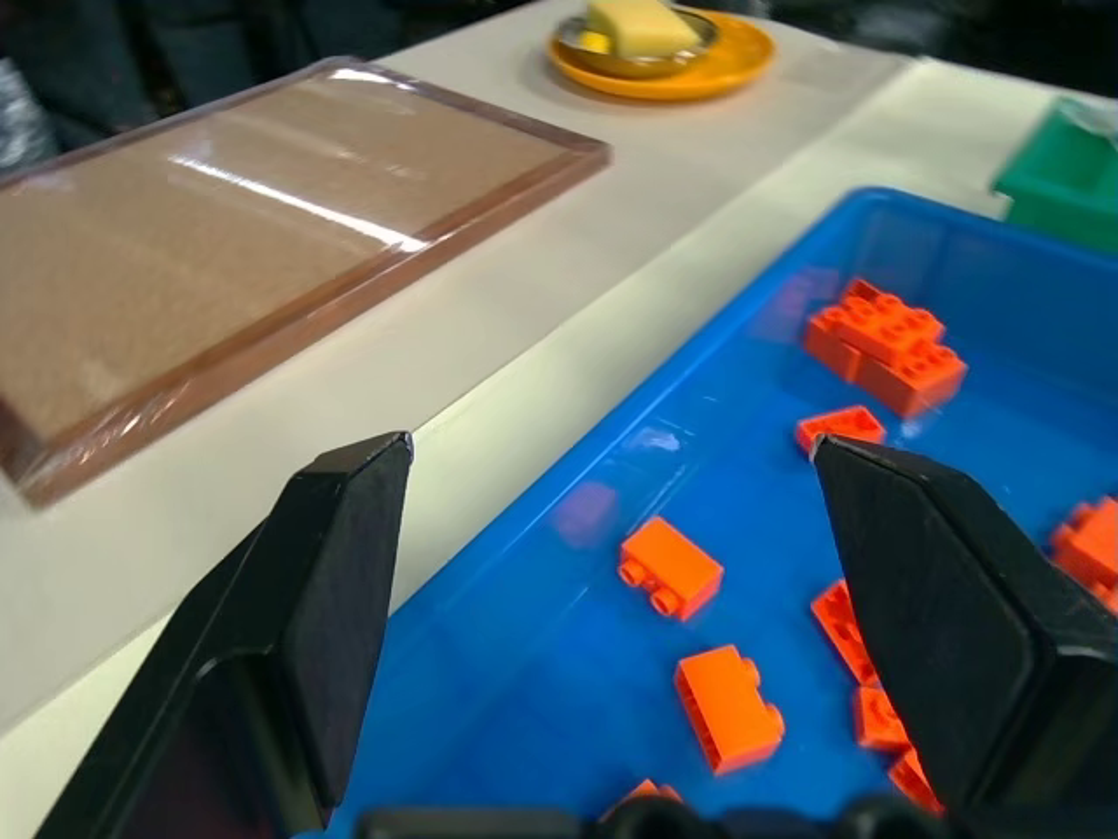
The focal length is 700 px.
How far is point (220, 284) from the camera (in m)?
0.360
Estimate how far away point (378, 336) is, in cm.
34.9
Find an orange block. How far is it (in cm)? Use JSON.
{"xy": [739, 729], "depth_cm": 19.5}
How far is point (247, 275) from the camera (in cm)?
36.5
